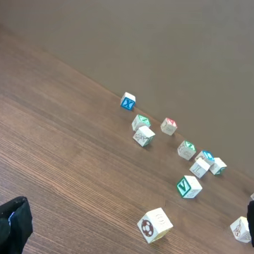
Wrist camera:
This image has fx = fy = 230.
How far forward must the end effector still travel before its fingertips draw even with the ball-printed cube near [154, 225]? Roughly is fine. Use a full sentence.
The gripper's remaining advance to be level with the ball-printed cube near [154, 225] is 14 cm.
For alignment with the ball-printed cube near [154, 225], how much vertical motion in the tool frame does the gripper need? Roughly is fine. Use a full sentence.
In the wrist camera image, the vertical offset of the ball-printed cube near [154, 225] from the gripper's pointing line is 17 cm down.
